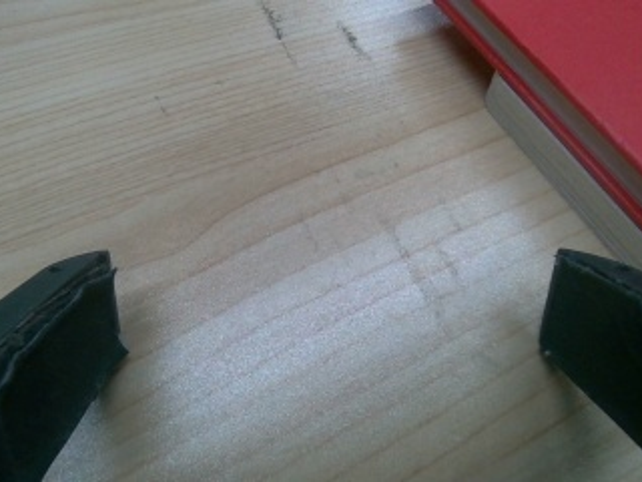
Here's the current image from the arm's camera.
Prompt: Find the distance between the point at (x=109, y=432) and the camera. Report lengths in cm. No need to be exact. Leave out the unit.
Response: 8

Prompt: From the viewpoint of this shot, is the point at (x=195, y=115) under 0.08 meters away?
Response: No.

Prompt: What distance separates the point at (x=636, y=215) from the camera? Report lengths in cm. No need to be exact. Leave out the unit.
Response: 10

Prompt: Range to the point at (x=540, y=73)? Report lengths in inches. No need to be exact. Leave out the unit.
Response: 4

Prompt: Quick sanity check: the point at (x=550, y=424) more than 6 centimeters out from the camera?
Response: Yes.

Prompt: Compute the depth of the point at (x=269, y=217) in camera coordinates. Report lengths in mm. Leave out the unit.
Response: 109

